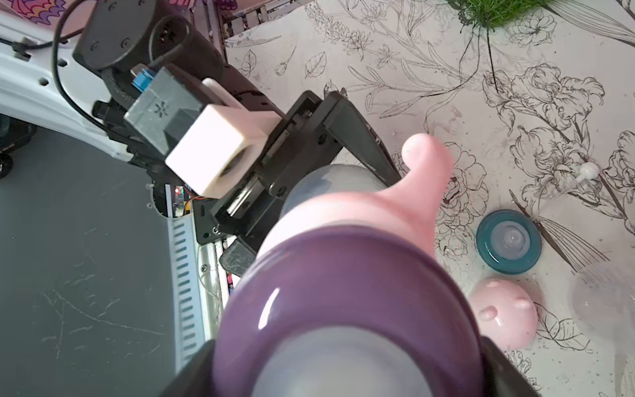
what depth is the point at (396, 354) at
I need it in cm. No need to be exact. approx. 7 centimeters
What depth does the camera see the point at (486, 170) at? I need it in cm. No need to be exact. approx. 41 centimeters
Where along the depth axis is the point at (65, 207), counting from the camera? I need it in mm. approx. 598 millimeters
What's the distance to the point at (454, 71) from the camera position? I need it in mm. approx. 453 millimeters
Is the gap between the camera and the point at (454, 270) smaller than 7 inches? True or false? false
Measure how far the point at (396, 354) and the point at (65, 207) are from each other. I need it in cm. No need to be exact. approx. 68 centimeters
